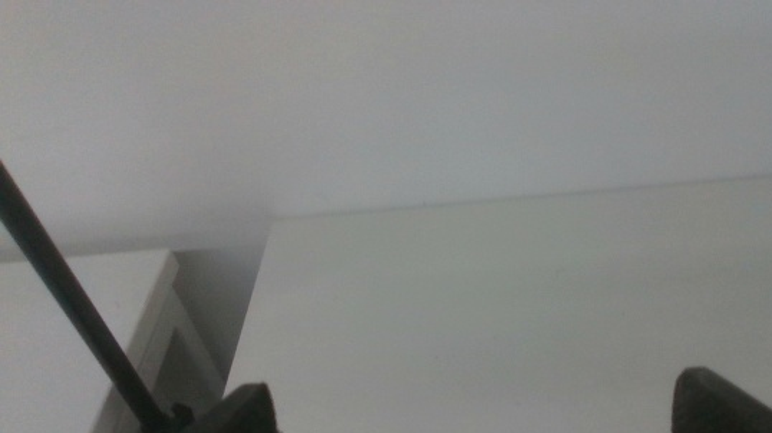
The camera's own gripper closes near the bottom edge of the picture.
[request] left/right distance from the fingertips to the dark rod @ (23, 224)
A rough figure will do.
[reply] Left by 27 cm.
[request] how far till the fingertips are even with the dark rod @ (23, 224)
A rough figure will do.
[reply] 29 cm.
